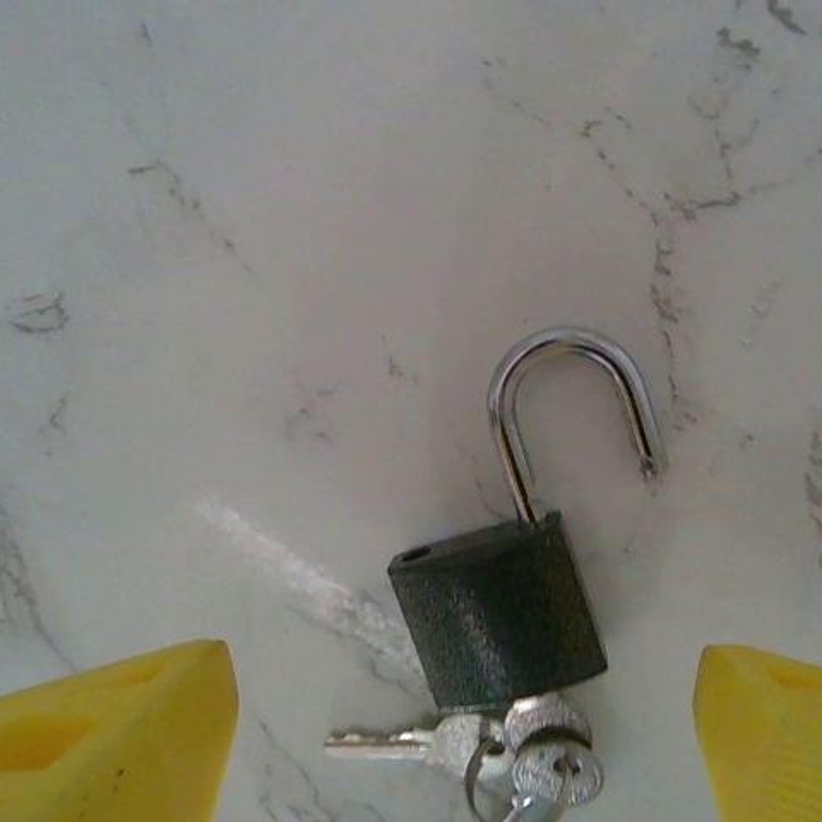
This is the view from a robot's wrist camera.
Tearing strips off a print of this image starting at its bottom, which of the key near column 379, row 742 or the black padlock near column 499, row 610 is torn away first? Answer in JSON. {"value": "the key"}
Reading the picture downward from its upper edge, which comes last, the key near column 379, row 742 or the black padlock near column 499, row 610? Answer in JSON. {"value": "the key"}
